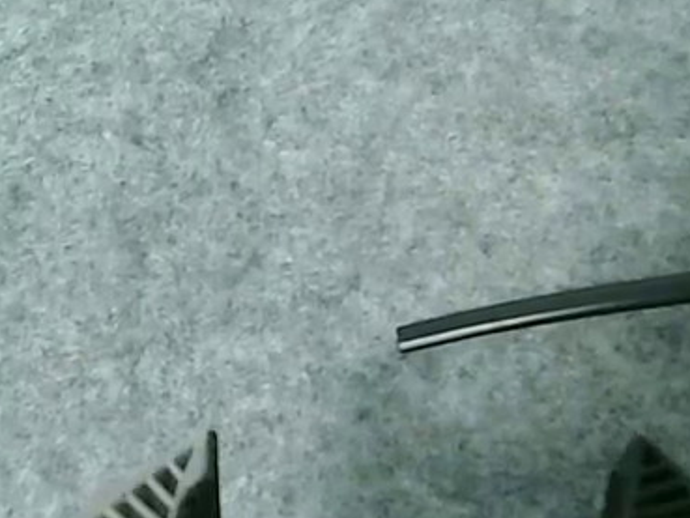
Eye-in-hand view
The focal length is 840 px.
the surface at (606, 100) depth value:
17.5 centimetres
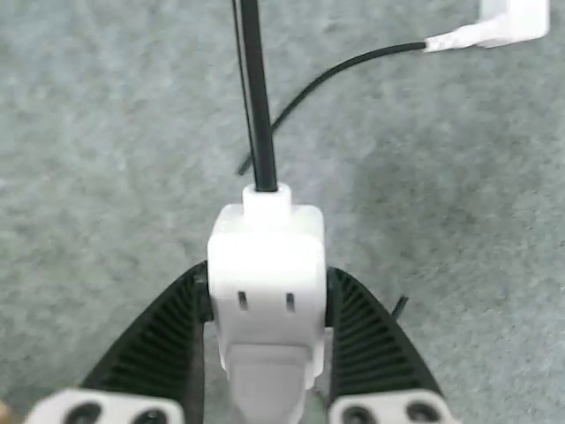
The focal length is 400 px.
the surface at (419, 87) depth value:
22.2 centimetres
